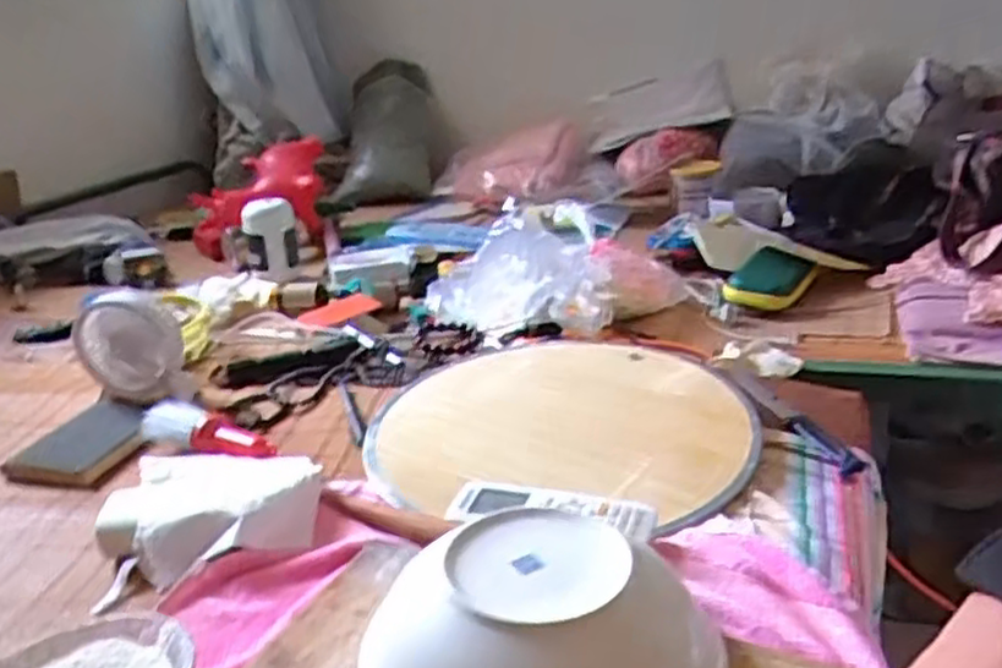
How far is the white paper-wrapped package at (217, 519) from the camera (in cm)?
71.3
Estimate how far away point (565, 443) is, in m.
0.81
